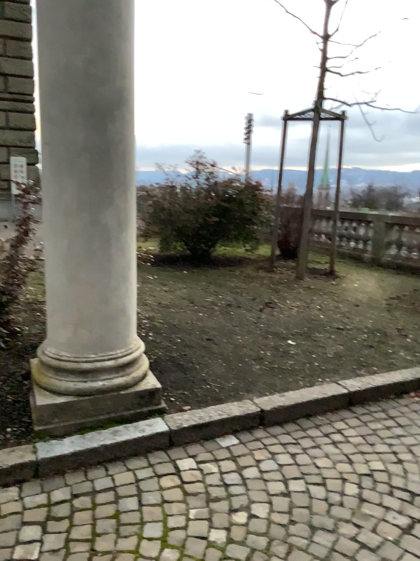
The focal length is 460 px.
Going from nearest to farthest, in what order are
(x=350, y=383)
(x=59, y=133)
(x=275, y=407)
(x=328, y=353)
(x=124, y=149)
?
(x=59, y=133) → (x=124, y=149) → (x=275, y=407) → (x=350, y=383) → (x=328, y=353)

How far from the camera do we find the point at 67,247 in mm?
2531

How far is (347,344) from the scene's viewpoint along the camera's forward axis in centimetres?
399

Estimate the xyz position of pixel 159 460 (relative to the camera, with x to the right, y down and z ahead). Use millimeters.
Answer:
(-264, 990, 2469)

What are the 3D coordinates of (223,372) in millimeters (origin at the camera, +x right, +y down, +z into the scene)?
(101, 710, 3350)

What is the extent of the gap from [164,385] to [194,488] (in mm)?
938

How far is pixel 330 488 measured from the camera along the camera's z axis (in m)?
2.28

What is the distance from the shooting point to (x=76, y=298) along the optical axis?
2.60 m

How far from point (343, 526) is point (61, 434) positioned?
1.50m

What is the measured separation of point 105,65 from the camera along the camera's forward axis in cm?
241

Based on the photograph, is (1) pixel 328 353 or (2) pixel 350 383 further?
(1) pixel 328 353

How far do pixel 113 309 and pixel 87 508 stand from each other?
1054 millimetres

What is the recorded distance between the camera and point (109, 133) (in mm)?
2488

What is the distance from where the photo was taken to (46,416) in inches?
99.8

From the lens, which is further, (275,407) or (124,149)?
(275,407)

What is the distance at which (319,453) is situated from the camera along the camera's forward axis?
2.58 metres

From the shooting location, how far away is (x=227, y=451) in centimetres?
257

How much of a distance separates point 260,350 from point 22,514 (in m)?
2.16

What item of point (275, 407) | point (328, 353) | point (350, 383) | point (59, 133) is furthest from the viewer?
point (328, 353)

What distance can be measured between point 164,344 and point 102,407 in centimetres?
115

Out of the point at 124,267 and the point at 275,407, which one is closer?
the point at 124,267

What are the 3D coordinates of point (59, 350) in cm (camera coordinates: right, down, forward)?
(-86, 44, 265)

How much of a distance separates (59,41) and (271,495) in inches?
97.3
